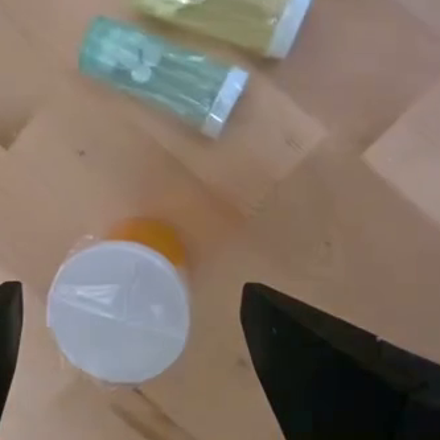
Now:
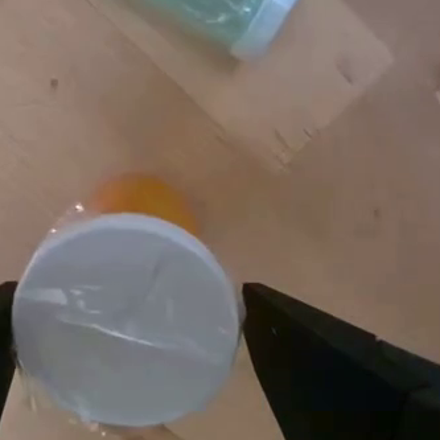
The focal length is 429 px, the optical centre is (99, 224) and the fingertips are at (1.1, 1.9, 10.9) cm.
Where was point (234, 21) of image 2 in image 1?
[198, 112]
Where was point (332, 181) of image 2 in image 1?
[290, 221]
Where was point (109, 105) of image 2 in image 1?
[120, 168]
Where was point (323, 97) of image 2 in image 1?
[276, 160]
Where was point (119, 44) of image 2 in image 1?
[127, 127]
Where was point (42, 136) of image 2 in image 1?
[73, 190]
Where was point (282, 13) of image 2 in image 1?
[228, 109]
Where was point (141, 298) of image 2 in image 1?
[125, 294]
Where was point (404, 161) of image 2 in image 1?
[344, 205]
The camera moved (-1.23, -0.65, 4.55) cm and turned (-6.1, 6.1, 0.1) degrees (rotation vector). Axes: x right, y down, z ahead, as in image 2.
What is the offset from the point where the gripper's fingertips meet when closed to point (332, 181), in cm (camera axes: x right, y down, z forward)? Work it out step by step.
Same point in image 1: (290, 221)
Lens distortion: small
Corrected for the turn = (290, 221) rotated by (6.1, -6.1, -0.1) degrees = (238, 176)
Disparity in x = 238 - 332 = -94 px
Pixels from centre = 238 - 99 = 139 px
Depth = (focal length · move right - pixels from centre · move ahead) / disparity = (429 · (-1.23) - 139 · 4.55) / (-94) = (-527.67 - 632.45) / (-94) = -1160.12 / (-94) = 12.3 cm
Right of the camera = (x - centre x) · depth / focal length = (332 - 99) · 12.3 / 429 = 6.7 cm
Down from the camera = (y - centre y) · depth / focal length = (181 - 224) · 12.3 / 429 = -1.2 cm
From the fingertips = (right, down, depth) - fingertips = (6.7, -1.2, 12.3) - (1.1, 1.9, 10.9) = (5.6, -3.1, 1.4) cm
Would closing now pinch that exact spot? no
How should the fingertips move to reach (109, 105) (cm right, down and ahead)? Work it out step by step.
Same point in image 1: (120, 168)
Lens distortion: small
Corrected for the turn = (120, 168) rotated by (6.1, -6.1, -0.1) degrees = (74, 121)
Disparity in x = 74 - 109 = -35 px
Pixels from centre = 74 - 99 = -25 px
Depth = (focal length · move right - pixels from centre · move ahead) / disparity = (429 · (-1.23) - (-25) · 4.55) / (-35) = (-527.67 - (-113.75)) / (-35) = -413.92 / (-35) = 11.8 cm
Right of the camera = (x - centre x) · depth / focal length = (109 - 99) · 11.8 / 429 = 0.3 cm
Down from the camera = (y - centre y) · depth / focal length = (105 - 224) · 11.8 / 429 = -3.3 cm
From the fingertips = (right, down, depth) - fingertips = (0.3, -3.3, 11.8) - (1.1, 1.9, 10.9) = (-0.8, -5.2, 0.9) cm
Would closing now pinch that exact spot? no
